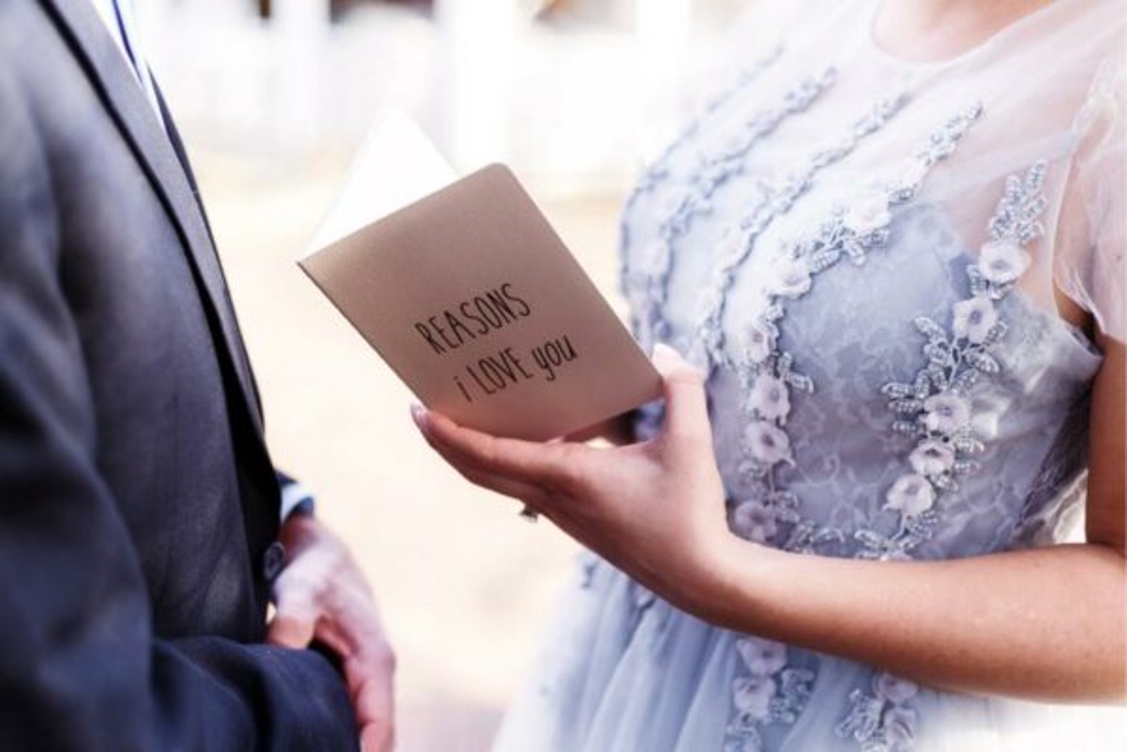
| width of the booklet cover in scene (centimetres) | 11 |
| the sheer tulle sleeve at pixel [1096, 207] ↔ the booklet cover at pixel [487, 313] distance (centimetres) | 32 |
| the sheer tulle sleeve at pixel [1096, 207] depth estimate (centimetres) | 106 |
